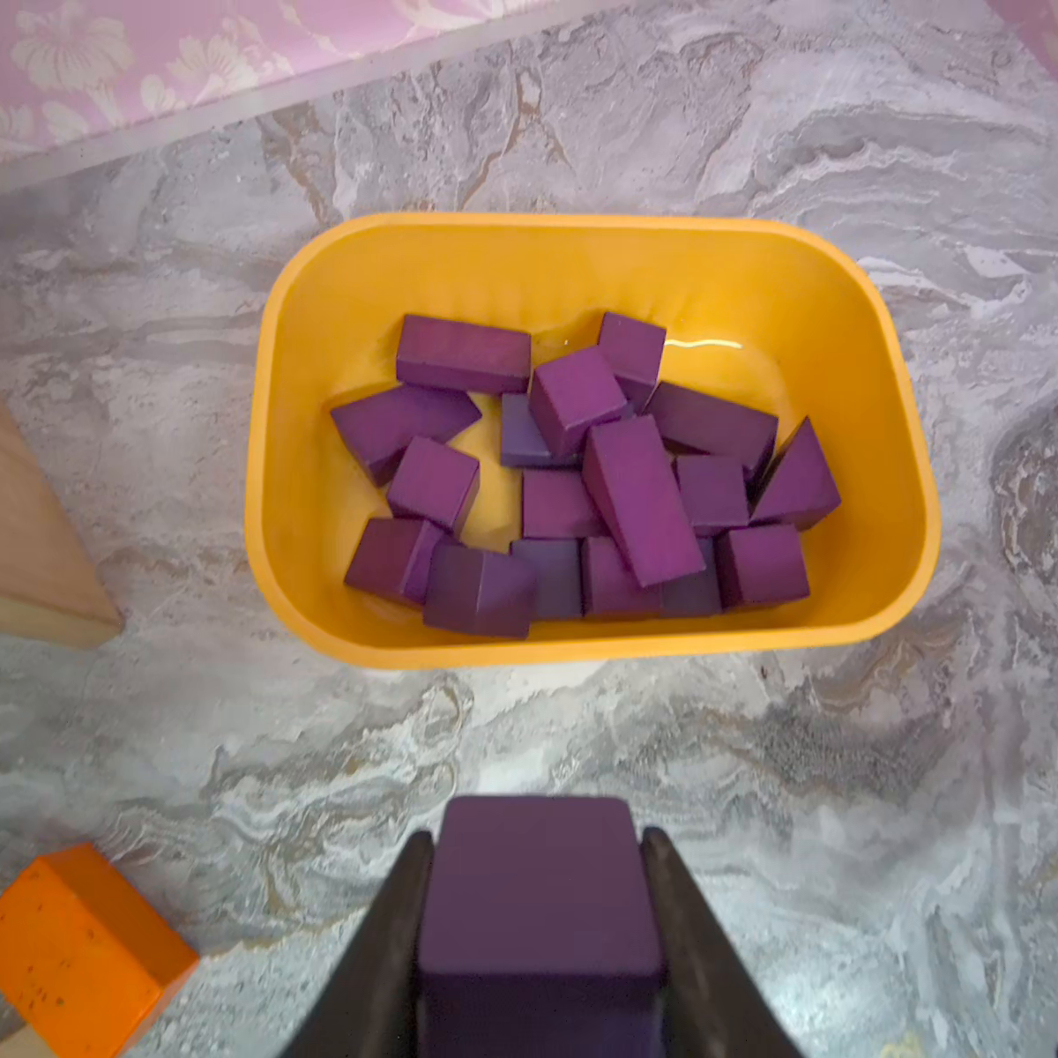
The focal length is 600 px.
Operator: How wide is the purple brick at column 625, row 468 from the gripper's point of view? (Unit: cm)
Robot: 3.3 cm.
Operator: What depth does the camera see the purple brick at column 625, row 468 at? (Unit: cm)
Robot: 23.8 cm.
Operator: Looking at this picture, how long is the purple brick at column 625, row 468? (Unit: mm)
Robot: 63 mm.
